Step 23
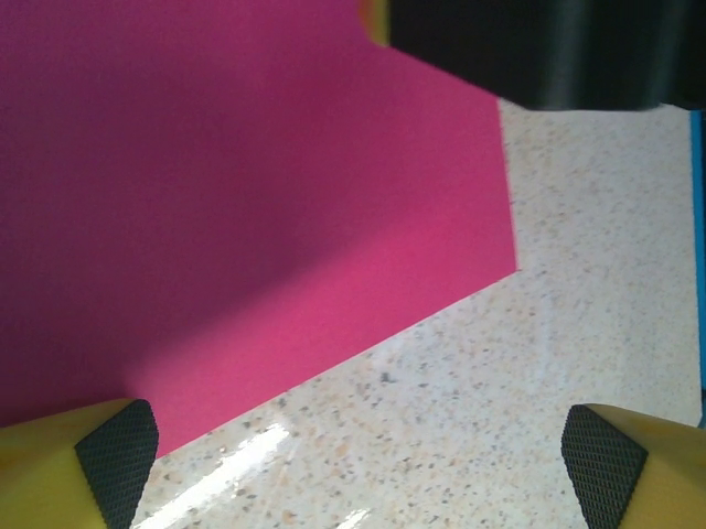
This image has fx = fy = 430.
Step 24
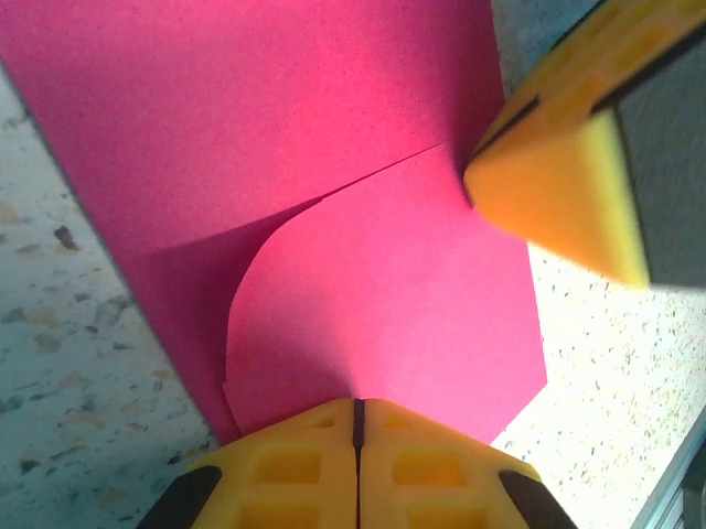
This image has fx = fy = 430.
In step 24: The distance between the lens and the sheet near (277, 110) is 2.9 in.
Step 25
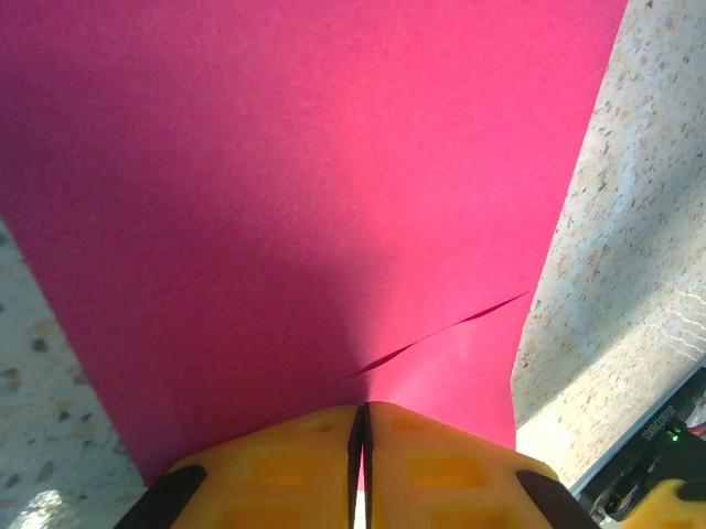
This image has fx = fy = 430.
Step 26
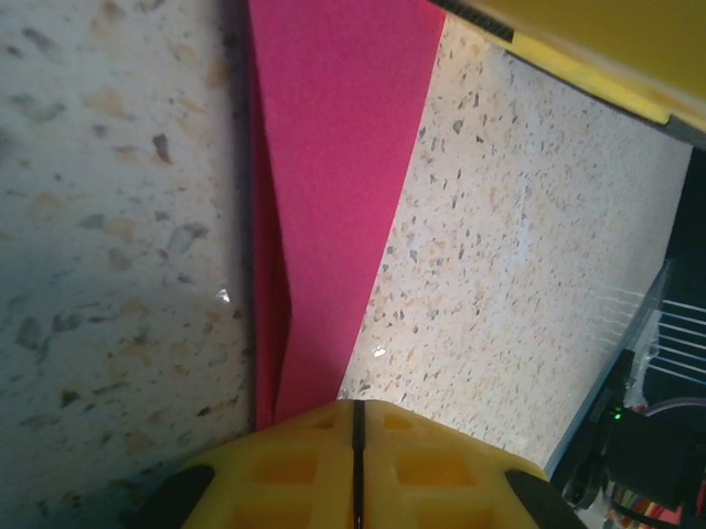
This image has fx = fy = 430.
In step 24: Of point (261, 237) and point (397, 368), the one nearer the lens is point (261, 237).
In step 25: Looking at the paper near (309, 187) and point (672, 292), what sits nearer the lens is the paper near (309, 187).
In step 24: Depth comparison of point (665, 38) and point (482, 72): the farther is point (482, 72).
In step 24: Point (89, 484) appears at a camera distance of 2.6 in.
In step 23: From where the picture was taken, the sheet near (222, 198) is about 4.2 in away.
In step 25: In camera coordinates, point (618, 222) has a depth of 5.2 in.
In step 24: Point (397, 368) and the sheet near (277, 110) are 2.4 in apart.
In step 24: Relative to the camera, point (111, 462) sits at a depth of 2.6 in.
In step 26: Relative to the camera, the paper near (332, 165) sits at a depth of 2.8 in.
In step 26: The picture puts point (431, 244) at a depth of 4.2 in.
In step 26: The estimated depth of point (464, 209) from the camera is 4.5 in.
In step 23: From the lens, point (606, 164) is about 10.1 in away.
